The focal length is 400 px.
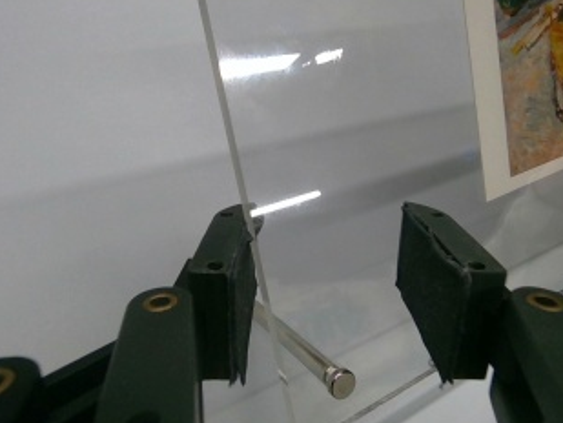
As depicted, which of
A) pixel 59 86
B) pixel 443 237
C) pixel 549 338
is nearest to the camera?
pixel 549 338

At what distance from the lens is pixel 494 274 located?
7.1 centimetres

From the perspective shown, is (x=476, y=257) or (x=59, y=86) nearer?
(x=476, y=257)

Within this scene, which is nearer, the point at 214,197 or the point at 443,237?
the point at 443,237

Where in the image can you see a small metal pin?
[308,356]

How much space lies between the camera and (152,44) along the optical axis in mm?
263

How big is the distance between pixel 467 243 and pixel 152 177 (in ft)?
0.503

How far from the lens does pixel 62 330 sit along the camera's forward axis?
0.143 meters

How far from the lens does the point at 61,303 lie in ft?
0.490

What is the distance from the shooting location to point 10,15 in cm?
25.7

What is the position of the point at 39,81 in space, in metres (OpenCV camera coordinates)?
(-0.136, -0.073, 0.223)

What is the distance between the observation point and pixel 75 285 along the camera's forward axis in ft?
0.508

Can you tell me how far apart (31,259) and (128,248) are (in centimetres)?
3.6

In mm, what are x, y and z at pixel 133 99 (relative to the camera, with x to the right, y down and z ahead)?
(-84, -64, 227)

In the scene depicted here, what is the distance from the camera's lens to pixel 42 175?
184mm

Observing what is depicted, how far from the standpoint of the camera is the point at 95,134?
20.6 cm

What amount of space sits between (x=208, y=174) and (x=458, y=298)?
15.1 centimetres

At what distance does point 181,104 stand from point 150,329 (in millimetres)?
190
